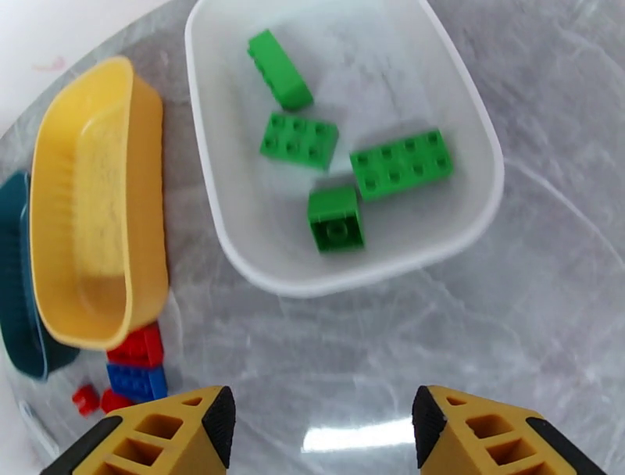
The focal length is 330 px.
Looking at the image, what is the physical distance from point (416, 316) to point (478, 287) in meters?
0.049

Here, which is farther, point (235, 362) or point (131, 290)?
point (235, 362)

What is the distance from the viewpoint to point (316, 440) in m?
0.232

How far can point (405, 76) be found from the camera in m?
0.220

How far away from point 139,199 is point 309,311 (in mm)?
151

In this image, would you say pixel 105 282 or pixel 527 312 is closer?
pixel 527 312

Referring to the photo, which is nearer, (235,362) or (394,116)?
(394,116)

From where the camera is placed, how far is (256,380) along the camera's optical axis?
0.242 m

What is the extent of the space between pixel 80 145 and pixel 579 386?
555 mm

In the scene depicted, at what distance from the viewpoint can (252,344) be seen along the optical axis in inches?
9.57

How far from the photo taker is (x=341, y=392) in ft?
0.752

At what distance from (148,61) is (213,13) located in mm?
123

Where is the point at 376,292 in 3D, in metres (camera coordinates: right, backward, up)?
(0.038, -0.226, -0.037)

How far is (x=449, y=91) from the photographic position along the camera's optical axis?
0.588 feet

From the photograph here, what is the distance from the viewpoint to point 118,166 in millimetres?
270

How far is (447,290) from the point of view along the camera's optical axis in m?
0.216

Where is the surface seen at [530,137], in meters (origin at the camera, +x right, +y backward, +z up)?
(0.160, -0.204, 0.078)

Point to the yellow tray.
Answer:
(46,156)

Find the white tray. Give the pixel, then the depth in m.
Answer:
(478, 141), 0.164 m
